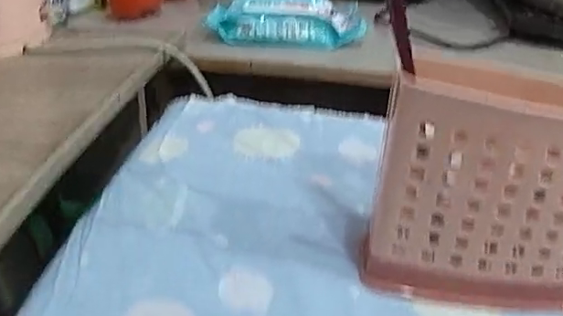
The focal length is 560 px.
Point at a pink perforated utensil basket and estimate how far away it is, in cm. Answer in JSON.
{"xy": [514, 197], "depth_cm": 32.1}
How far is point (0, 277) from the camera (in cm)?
33.5
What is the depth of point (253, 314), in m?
0.334
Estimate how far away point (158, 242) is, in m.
0.376
